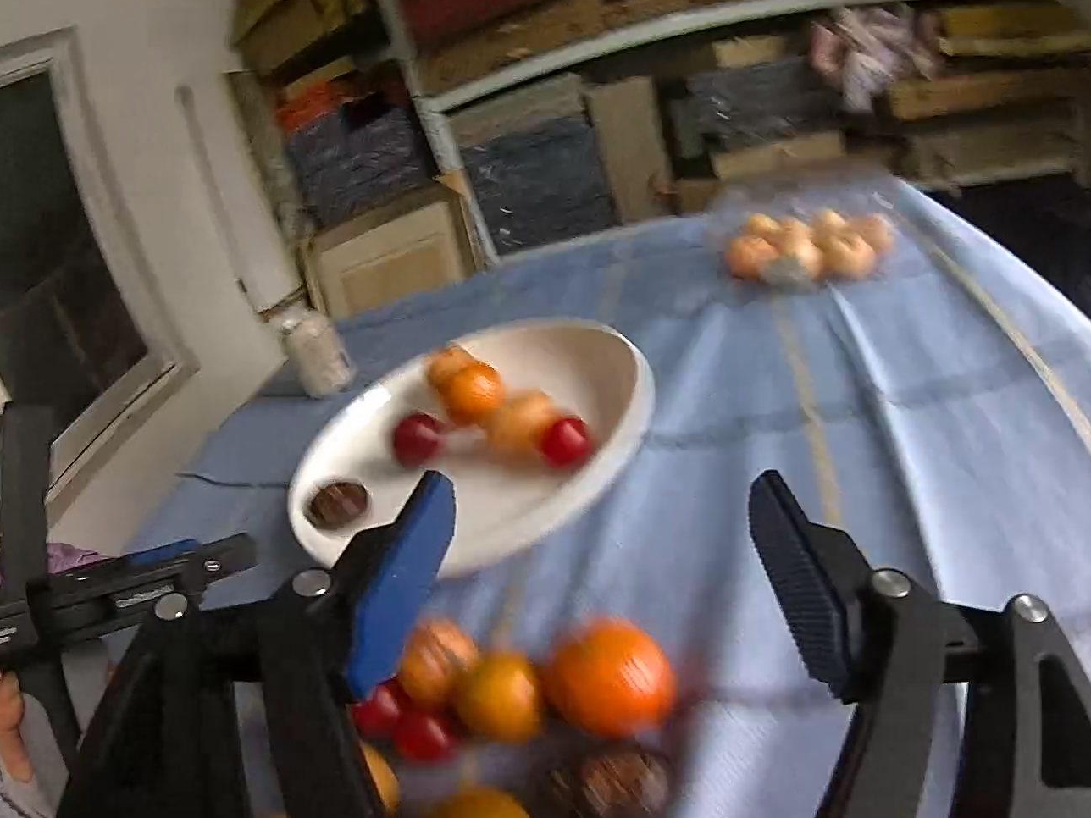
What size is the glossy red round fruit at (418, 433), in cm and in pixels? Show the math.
Real span ~ 3.8 cm
Opposite edges: (418, 411), (418, 466)
Apparent span = 466 - 411 = 55 px
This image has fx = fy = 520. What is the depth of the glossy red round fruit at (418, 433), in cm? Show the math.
Depth = focal length * real span / apparent span = 520 * 3.8 / 55 = 35.9 cm
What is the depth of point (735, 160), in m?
1.231
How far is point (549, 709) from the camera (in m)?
0.164
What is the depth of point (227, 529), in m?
0.345
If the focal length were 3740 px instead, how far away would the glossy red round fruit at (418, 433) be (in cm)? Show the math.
Depth = focal length * real span / apparent span = 3740 * 3.8 / 55 = 258.4 cm
